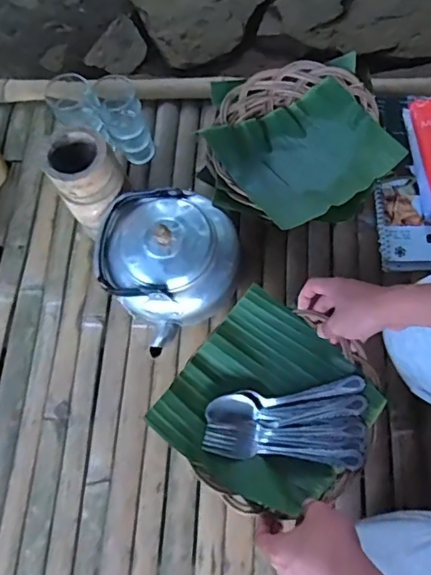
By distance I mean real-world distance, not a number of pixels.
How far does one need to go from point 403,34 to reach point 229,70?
460 millimetres

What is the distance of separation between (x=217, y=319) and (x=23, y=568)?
0.378 meters

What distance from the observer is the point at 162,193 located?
72.2cm

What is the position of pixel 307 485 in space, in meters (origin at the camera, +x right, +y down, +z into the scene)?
(0.110, 0.223, 0.632)

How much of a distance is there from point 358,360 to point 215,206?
0.929 feet

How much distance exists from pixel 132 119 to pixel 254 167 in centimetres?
20.6

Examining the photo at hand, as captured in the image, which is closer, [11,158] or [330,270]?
[330,270]

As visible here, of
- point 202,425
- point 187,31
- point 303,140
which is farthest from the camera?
point 187,31

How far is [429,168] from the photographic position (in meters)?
0.738

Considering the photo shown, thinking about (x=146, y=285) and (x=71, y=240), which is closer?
(x=146, y=285)

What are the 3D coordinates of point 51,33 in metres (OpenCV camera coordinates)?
(-0.450, -0.713, 1.477)

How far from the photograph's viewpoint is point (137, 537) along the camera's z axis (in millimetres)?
742

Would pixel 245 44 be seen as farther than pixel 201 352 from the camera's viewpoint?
Yes

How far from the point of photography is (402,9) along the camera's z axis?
1.253 meters

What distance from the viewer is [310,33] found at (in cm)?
126.4

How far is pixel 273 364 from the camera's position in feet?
2.265

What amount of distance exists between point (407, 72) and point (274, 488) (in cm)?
101.5

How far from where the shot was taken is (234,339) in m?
0.691

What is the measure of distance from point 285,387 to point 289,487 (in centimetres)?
11.6

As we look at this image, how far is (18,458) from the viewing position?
780 mm

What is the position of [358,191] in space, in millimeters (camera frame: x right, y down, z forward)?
(191, -129, 671)

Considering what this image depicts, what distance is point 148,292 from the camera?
0.686 meters

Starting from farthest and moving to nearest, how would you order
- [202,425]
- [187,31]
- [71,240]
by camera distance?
[187,31], [71,240], [202,425]
